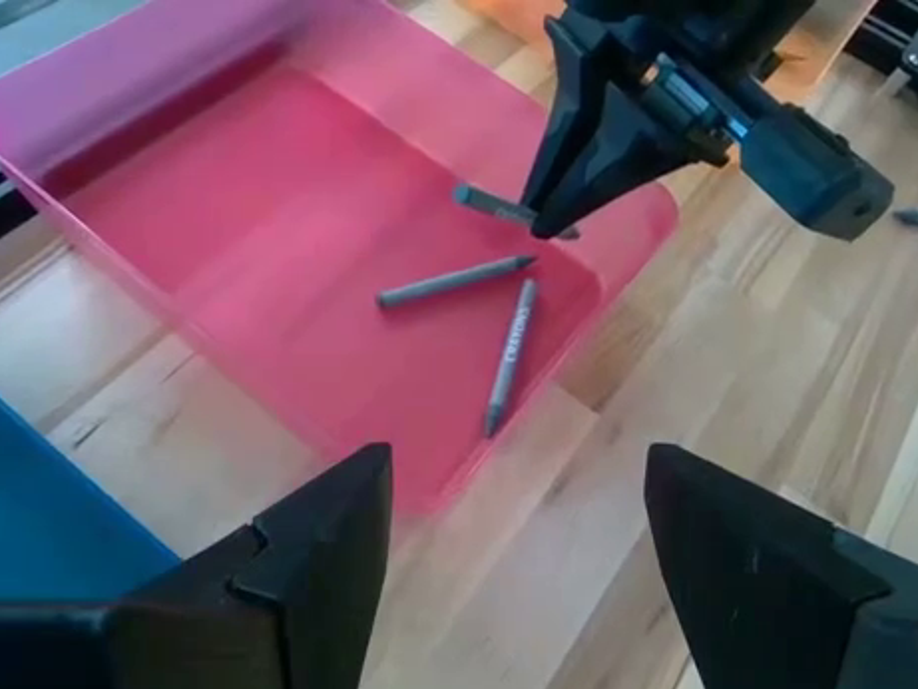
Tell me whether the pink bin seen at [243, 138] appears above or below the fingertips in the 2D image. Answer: above
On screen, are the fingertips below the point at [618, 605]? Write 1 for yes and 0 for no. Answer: 0
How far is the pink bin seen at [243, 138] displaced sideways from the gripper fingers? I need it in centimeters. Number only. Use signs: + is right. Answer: -13.7
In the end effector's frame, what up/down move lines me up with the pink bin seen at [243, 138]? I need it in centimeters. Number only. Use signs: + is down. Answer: -5.2
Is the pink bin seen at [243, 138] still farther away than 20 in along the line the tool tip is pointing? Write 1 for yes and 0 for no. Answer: 0
